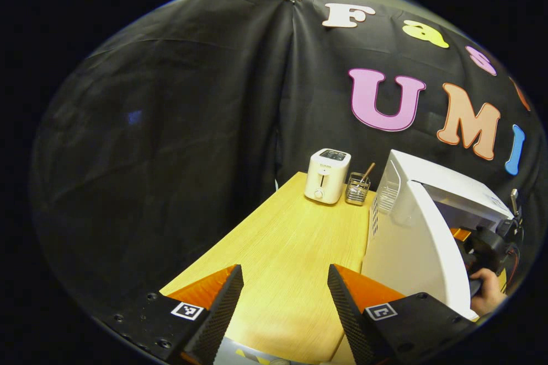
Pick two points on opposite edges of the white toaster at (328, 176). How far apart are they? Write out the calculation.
Actual size ≈ 12.3 cm
Endpoints: (308, 171), (344, 180)
Size in the image = √((344 − 308)² + (180 − 171)²) = 37 px
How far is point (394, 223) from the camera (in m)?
0.27
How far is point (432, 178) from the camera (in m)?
0.27
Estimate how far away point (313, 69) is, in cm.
60.6
